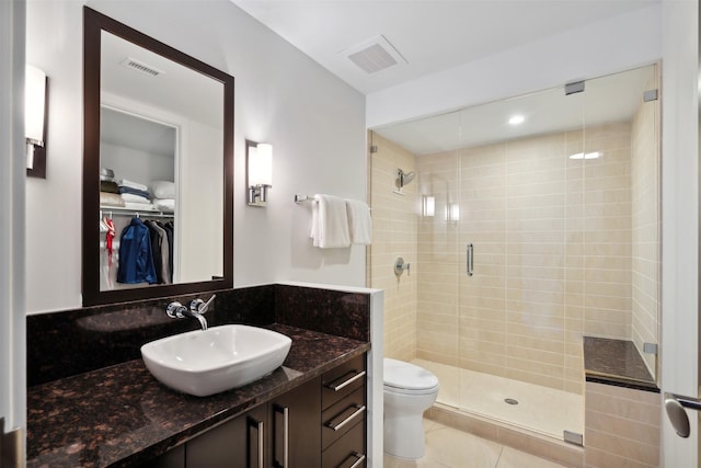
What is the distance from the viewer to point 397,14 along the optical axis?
185 cm

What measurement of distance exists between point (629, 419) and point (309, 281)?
1895 millimetres

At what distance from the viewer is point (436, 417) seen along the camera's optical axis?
239 cm

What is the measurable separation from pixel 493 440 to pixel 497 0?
260 centimetres

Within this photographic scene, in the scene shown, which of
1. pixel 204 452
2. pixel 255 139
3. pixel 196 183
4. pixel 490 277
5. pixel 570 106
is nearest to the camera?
pixel 204 452

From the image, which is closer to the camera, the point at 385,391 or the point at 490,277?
the point at 385,391

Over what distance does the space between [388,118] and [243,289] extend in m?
1.79

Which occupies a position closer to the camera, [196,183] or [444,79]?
[196,183]

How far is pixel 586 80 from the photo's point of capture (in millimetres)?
1997

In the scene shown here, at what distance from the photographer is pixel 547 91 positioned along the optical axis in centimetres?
214

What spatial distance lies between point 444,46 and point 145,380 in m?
2.37

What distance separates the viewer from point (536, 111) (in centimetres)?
235

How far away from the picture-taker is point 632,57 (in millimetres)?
1833

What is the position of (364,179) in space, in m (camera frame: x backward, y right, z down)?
(-2.74, 0.11, -0.45)

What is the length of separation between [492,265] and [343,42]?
2041mm

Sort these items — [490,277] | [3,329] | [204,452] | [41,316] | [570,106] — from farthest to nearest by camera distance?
1. [490,277]
2. [570,106]
3. [41,316]
4. [204,452]
5. [3,329]

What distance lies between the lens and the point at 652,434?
1691 mm

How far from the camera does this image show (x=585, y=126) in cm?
222

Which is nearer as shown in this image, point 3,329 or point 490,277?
point 3,329

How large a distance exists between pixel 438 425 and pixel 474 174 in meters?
1.96

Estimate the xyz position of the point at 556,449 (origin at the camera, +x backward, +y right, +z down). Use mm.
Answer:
(-1975, 1223, 1278)

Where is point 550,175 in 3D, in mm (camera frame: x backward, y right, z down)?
(-2553, 1530, -444)

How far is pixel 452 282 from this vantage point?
9.55ft
